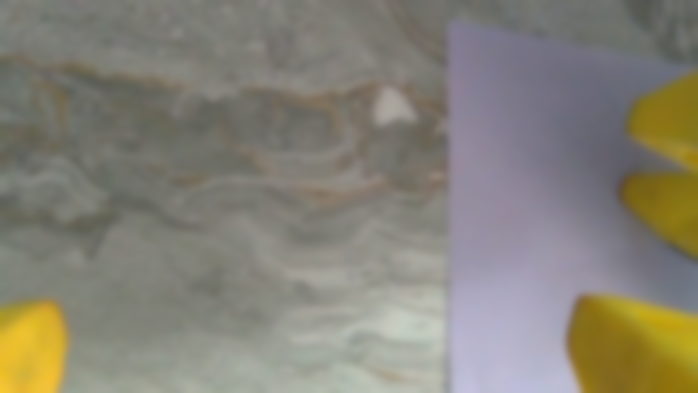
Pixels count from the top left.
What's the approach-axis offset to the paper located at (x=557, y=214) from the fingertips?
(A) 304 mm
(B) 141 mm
B

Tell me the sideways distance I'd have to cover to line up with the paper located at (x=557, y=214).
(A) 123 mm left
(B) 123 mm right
B

